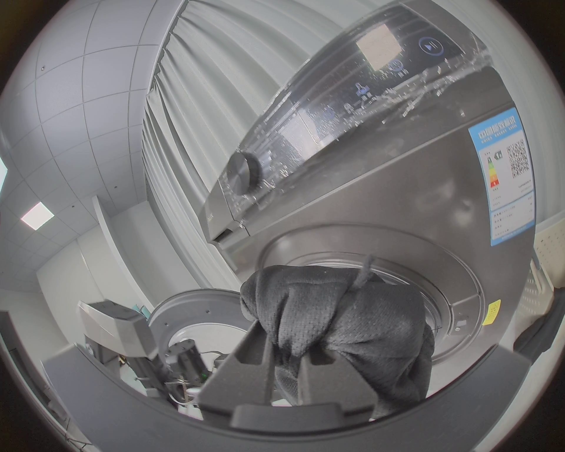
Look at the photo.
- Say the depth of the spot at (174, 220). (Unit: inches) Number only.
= 66.9
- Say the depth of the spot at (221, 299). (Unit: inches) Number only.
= 13.1
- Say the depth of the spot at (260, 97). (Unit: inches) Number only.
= 24.1
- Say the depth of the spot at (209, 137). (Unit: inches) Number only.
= 36.1
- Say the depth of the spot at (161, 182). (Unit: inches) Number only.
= 57.0
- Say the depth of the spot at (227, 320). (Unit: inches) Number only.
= 13.0
